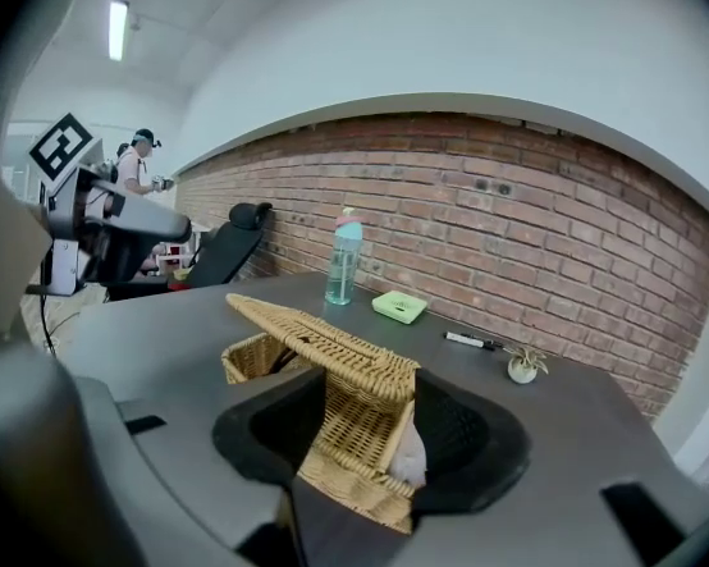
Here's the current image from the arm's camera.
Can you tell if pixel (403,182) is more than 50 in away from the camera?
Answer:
Nope
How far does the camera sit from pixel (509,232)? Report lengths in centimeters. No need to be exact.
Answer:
Approx. 46 cm
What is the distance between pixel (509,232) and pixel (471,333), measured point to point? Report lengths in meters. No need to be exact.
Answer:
Approx. 0.33 m
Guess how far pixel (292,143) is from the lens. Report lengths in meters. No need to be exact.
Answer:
Approx. 0.88 m
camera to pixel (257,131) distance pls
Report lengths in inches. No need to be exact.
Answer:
Approx. 34 in
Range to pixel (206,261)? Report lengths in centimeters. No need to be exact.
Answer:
Approx. 96 cm
